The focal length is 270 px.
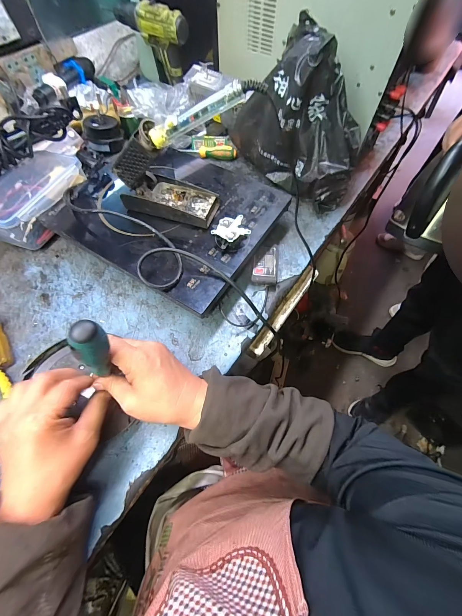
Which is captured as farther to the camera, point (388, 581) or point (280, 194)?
point (280, 194)

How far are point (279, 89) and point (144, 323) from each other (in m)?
0.48

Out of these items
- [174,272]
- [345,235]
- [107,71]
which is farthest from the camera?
[345,235]

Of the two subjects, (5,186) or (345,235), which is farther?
(345,235)

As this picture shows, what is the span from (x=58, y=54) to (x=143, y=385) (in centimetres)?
89.4

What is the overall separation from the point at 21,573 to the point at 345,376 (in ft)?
3.96

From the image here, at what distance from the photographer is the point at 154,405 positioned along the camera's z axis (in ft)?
0.97

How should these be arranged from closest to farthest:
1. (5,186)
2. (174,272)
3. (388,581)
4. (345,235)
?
(388,581) < (174,272) < (5,186) < (345,235)

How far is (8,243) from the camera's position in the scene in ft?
1.74

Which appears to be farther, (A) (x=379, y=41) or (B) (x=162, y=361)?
(A) (x=379, y=41)

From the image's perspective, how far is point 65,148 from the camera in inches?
25.10

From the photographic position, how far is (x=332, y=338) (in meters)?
1.27

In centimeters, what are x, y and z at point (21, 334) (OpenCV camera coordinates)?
(-35.1, 4.5, 45.0)

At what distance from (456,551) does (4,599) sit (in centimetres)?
34.6

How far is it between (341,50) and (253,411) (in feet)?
2.13

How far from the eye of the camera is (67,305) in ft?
1.55

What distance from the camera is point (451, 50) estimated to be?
3.067 feet

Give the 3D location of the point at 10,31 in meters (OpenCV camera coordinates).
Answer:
(-0.454, -0.571, 0.555)

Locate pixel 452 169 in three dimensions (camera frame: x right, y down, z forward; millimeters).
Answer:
(400, -250, 484)

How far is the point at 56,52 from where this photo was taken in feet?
2.22

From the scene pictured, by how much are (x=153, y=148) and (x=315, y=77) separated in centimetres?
30.2

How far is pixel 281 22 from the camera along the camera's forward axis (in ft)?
1.71

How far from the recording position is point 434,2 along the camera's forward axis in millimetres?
789
